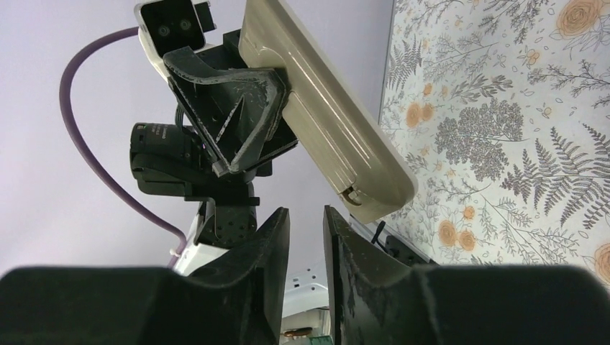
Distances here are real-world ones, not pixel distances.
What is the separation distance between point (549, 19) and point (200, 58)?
36.0 cm

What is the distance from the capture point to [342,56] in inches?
28.84

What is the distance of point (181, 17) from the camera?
24.7cm

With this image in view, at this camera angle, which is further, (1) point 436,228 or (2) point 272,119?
(1) point 436,228

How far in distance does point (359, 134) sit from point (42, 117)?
732mm

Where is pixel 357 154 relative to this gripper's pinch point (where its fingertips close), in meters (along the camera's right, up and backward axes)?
(0.024, 0.028, 0.001)

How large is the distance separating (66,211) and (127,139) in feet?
0.68

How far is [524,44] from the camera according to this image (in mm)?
354

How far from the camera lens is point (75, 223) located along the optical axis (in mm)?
678

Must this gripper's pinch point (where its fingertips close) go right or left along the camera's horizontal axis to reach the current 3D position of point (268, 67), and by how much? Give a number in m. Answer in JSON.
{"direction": "left", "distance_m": 0.020}

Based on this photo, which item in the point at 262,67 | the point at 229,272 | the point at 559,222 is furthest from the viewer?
the point at 559,222

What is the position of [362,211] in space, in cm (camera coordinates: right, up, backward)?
(2.8, -1.8, -16.1)

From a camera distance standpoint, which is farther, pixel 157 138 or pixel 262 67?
pixel 157 138

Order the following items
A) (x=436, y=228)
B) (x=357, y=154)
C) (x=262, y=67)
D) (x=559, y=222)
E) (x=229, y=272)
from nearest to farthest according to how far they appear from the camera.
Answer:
(x=229, y=272) < (x=357, y=154) < (x=262, y=67) < (x=559, y=222) < (x=436, y=228)

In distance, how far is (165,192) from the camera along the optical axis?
0.32 metres

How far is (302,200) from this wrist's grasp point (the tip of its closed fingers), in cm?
64.9

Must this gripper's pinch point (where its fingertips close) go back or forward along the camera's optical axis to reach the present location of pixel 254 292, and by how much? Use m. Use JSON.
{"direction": "back", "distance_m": 0.095}

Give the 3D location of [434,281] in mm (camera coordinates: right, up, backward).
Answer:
(13, -11, -33)

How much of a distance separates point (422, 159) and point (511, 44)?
0.21 meters

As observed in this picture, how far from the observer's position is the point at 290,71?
0.513ft

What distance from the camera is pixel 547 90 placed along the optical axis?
1.078 ft

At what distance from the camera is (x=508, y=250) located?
36.8 centimetres

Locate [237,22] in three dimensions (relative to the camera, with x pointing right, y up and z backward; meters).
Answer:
(-0.149, 0.327, -0.658)

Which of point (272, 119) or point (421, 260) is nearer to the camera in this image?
point (272, 119)

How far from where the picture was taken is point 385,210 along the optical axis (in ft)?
0.50

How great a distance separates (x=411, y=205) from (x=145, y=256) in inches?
24.10

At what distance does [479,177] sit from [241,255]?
0.41 meters
